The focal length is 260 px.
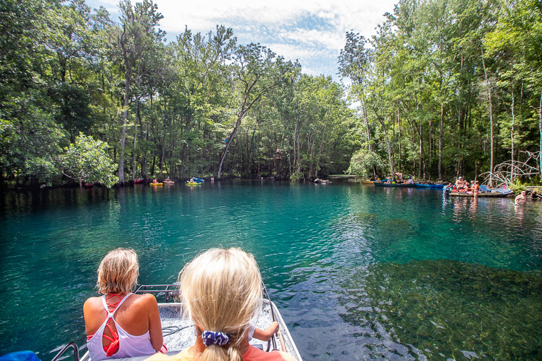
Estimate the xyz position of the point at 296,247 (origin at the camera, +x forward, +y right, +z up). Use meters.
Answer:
(9.94, 0.96, -2.55)

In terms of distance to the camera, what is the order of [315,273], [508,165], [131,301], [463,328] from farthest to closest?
1. [508,165]
2. [315,273]
3. [463,328]
4. [131,301]

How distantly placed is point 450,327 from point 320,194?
21.5m

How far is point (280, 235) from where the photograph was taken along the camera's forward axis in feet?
38.1

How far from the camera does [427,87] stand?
101ft

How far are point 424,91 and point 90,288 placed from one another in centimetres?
3704

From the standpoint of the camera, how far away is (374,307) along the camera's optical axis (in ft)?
19.5

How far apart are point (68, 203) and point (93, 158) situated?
3968 mm

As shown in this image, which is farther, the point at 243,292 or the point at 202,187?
the point at 202,187

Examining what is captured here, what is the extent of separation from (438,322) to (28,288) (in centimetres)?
985

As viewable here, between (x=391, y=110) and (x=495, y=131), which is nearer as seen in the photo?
(x=495, y=131)

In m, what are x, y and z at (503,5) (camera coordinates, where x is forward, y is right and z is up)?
(21.34, 18.97, 14.25)

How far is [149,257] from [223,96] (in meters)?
41.0

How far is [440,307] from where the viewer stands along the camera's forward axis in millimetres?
5855

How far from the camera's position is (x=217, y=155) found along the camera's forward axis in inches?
2208

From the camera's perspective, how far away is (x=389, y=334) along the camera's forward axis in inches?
197

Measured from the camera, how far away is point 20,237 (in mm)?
10977

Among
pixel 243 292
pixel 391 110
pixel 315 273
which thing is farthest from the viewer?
pixel 391 110

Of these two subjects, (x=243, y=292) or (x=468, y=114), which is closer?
(x=243, y=292)

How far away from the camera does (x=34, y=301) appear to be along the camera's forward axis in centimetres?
620

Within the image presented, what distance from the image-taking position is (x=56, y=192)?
2600 cm

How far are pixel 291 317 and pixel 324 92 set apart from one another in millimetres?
41253

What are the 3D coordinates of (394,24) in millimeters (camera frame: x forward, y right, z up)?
(35750, 16886, 21281)
